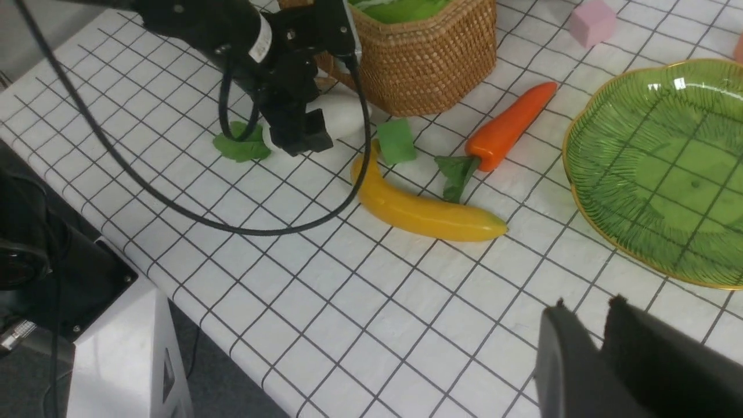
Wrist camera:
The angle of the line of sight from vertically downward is 33 degrees.
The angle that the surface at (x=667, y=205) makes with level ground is 0 degrees.
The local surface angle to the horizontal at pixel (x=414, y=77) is 88 degrees.
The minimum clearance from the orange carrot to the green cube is 6 cm.
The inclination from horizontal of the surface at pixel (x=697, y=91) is 61 degrees.
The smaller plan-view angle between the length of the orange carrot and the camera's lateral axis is 44 degrees.
